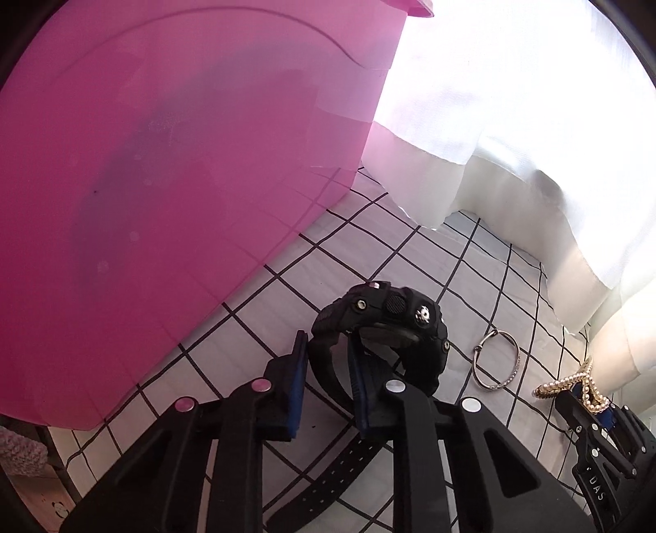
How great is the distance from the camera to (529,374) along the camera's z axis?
0.136 metres

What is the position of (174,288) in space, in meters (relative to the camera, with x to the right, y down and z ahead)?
(-0.069, 0.006, 0.098)

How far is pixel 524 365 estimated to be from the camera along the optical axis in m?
0.140

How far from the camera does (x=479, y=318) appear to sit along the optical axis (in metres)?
0.161

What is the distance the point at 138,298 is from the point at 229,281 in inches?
2.47

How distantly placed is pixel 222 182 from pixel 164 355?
0.104 m

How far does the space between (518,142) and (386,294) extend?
0.730 feet

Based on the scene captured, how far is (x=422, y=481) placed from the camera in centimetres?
4.0

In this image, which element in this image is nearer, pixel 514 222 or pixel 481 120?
pixel 481 120

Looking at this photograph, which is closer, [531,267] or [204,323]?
[204,323]

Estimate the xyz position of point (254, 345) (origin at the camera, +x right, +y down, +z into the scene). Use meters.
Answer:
(-0.042, 0.040, 0.135)

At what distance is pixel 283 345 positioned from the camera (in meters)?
0.138

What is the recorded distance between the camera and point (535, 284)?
0.631 ft

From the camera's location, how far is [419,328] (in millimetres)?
98

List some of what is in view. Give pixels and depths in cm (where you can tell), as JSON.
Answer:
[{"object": "silver bangle", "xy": [498, 361]}, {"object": "pearl hair clip", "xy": [586, 378]}, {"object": "checked cloth", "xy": [472, 279], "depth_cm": 18.4}, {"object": "pink bin", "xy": [185, 164], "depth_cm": 6.5}, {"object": "black watch", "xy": [394, 320], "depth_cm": 9.8}]

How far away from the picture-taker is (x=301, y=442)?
0.348 ft

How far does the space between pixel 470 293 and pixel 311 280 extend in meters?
0.122

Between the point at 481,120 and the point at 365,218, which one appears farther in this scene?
the point at 365,218
